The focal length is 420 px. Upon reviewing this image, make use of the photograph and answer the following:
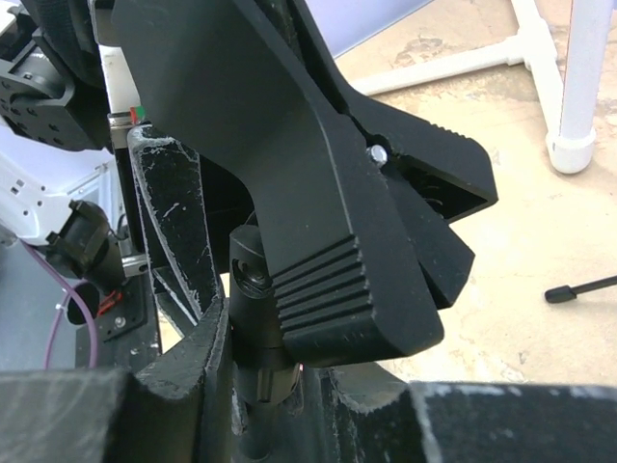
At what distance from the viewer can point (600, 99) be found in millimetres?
488

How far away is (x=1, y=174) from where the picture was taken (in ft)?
1.371

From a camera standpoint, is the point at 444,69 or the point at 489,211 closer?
the point at 489,211

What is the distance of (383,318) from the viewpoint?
0.066 m

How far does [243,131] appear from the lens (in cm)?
8.5

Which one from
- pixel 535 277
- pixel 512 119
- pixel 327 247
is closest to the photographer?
pixel 327 247

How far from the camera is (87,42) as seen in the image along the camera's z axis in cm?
18.6

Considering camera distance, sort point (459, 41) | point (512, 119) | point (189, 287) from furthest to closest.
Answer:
point (459, 41) > point (512, 119) > point (189, 287)

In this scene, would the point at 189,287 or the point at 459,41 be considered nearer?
the point at 189,287

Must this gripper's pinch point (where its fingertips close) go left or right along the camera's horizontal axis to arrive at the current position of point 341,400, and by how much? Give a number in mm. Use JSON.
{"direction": "right", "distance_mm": 19}

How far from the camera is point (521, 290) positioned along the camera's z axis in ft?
1.311

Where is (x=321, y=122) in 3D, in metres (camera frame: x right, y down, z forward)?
(0.002, -0.019, 0.075)

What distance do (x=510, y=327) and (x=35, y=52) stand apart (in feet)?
1.364

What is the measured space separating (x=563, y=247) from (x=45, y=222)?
543 mm

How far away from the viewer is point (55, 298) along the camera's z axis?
2.048ft

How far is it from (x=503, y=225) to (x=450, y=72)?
0.249 m

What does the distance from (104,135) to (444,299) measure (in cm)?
22.5

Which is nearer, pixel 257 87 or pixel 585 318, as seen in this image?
pixel 257 87

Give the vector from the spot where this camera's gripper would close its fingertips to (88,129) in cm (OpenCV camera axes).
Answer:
(-11.2, -8.6, 8.2)

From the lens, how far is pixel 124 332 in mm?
535

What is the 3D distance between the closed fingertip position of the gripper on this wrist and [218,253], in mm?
38

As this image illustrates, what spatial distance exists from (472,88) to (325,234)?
0.571 meters

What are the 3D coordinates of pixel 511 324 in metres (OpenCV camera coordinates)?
(0.180, 0.083, 0.385)

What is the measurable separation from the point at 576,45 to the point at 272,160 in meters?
0.359

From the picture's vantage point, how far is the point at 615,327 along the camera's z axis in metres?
0.357

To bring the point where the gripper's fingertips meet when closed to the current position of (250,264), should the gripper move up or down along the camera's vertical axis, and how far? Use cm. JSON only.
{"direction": "up", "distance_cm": 2.0}

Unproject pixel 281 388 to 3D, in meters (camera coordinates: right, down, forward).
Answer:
(-0.008, 0.047, 0.125)
